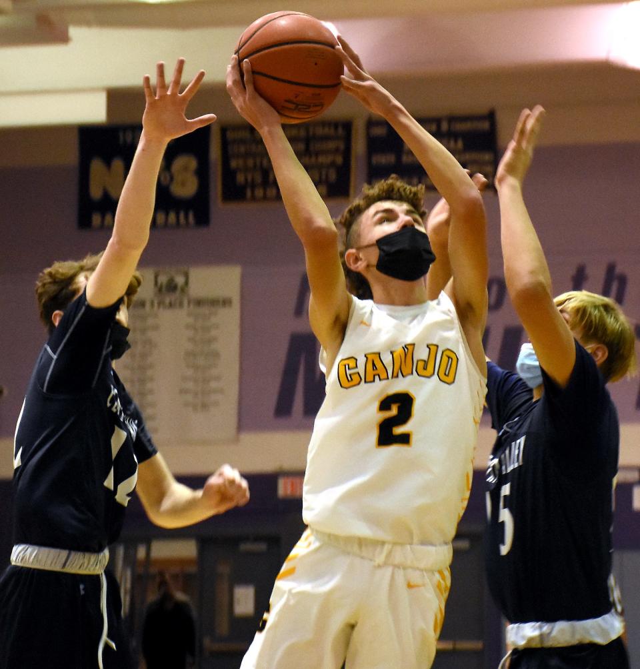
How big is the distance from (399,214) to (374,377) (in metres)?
0.80

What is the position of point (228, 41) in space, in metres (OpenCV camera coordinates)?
(-0.66, -2.11, 13.97)

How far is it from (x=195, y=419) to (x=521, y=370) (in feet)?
29.4

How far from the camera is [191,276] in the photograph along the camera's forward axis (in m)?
15.7

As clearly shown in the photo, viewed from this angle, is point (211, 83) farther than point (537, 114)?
Yes

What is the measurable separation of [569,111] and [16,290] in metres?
4.72

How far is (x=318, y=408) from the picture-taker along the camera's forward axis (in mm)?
14789

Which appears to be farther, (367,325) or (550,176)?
(550,176)

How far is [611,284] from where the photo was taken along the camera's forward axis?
48.3 feet

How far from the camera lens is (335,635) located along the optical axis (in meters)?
5.11

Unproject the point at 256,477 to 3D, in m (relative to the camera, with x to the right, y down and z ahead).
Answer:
(-0.49, 1.10, 14.87)

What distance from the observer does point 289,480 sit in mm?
14797

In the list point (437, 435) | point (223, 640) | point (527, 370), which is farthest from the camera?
point (223, 640)

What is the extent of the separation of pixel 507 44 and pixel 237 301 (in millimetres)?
3147

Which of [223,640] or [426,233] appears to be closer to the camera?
[426,233]

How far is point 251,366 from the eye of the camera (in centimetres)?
1535

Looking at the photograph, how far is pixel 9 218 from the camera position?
53.4ft

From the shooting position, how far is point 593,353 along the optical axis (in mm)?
6270

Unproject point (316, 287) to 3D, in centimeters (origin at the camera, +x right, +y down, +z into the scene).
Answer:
(-1, -14, 553)

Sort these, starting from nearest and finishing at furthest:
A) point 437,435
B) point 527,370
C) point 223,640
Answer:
point 437,435 < point 527,370 < point 223,640

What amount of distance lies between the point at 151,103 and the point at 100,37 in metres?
8.80

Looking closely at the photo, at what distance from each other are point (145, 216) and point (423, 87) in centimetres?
997

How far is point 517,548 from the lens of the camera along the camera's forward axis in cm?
567
